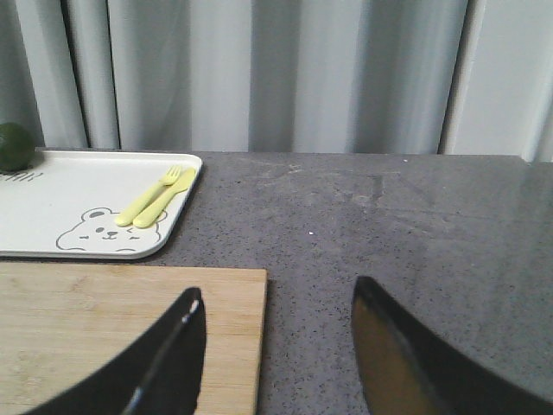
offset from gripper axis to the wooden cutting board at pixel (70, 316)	left: 17.4 centimeters; down: 14.7 centimeters
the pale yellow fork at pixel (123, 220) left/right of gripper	left
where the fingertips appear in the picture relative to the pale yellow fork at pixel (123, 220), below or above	below
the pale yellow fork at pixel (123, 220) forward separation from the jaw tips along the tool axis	36.5 centimeters
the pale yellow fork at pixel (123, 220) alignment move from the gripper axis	left: 18.3 centimeters; down: 13.1 centimeters
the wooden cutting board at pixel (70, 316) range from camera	35.8 centimeters
